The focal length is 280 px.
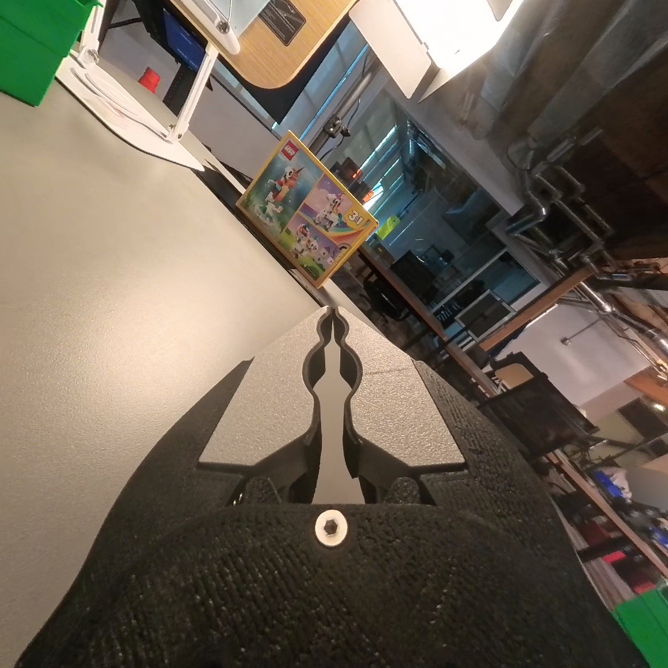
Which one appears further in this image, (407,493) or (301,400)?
(301,400)

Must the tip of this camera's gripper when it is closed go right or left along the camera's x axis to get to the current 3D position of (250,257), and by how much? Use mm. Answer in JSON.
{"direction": "left", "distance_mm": 108}

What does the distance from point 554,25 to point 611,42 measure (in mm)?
456

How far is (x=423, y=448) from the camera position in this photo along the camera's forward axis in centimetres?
6.8

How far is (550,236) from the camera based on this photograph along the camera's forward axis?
453.5 centimetres

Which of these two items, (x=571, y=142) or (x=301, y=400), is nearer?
(x=301, y=400)

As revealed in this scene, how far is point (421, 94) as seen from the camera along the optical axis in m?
0.578

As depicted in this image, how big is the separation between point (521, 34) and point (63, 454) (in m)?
3.801

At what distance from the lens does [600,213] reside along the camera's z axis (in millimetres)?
3823

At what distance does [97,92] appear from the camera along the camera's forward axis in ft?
1.166

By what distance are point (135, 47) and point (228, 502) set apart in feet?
10.797

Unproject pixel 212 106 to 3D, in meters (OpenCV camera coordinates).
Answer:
(-1.287, -2.399, 2.957)

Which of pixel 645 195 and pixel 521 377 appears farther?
pixel 645 195

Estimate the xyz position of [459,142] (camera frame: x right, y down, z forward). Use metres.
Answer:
(1.908, -2.900, 4.251)

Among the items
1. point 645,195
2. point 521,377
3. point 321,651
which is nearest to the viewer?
point 321,651

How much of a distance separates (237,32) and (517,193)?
512.4 cm

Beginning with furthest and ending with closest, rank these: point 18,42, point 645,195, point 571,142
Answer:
point 645,195
point 571,142
point 18,42

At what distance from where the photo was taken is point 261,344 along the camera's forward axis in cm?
24.5

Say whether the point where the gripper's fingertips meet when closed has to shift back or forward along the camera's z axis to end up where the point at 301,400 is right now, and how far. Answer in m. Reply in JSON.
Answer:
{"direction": "back", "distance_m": 0.072}

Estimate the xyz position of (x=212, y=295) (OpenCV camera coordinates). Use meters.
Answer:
(-0.106, -0.034, 0.245)

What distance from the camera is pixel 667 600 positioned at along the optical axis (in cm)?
24.7

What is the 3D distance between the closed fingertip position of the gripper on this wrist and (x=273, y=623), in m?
0.126

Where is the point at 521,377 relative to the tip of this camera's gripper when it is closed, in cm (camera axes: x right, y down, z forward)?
(153.0, 37.1, 213.9)

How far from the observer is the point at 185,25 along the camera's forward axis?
45.76 inches

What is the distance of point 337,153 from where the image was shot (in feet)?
16.250

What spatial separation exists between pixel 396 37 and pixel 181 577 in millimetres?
795

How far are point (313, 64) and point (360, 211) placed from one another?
201.8 cm
